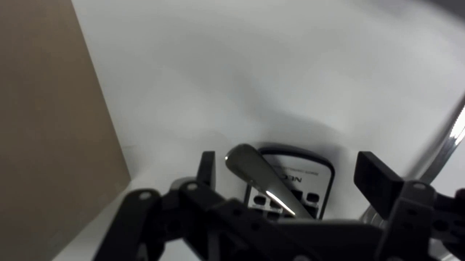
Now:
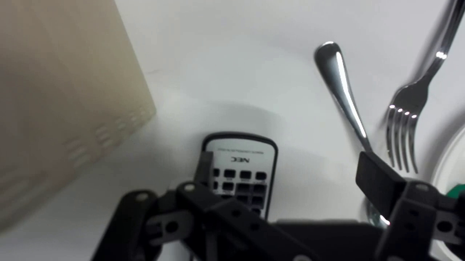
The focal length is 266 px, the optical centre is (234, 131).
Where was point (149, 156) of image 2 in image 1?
hidden
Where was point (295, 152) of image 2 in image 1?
hidden
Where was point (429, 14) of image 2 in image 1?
[424, 121]
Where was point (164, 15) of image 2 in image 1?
[140, 95]
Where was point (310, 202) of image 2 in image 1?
out of view
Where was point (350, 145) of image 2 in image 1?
hidden
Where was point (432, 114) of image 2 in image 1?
hidden
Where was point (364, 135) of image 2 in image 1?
hidden
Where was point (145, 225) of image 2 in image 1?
on the gripper
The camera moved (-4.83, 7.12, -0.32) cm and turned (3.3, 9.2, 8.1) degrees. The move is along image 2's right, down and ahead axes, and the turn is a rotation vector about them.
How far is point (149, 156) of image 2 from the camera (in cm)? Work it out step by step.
In image 1: hidden, so can't triangulate
Depth by eye ≈ 18.8 cm
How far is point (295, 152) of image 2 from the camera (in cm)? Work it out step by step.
In image 1: hidden, so can't triangulate
Depth by eye ≈ 20.0 cm
